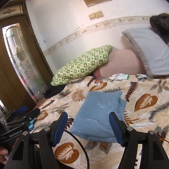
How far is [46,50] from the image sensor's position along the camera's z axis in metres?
1.29

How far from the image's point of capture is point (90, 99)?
0.46 meters

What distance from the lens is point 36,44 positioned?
1.13 metres

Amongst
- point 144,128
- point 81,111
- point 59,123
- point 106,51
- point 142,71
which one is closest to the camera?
point 59,123

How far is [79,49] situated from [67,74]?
1.606 ft

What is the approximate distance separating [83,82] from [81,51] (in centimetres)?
52.7

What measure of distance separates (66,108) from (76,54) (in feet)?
2.79

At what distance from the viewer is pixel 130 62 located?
23.96 inches

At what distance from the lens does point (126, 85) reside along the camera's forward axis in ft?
1.73

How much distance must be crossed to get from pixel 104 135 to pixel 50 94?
708 mm

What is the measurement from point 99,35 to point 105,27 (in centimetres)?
13.3

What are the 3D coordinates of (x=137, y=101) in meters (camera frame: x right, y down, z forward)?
(0.303, 0.092, 0.383)

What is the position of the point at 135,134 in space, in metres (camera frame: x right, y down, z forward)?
(0.056, 0.053, 0.062)

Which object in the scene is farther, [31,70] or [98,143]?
[31,70]

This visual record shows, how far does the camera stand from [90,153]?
23.2 cm

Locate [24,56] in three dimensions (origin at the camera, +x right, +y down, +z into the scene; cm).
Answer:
(-94.9, -46.5, 95.0)

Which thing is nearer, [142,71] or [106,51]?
[142,71]

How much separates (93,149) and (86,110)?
7.62 inches

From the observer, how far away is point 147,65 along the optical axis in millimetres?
445

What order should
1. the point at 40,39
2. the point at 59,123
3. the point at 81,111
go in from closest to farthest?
the point at 59,123, the point at 81,111, the point at 40,39

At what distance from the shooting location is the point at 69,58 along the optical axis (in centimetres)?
122.5

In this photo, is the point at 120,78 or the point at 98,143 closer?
the point at 98,143

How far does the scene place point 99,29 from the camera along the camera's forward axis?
81.1 cm
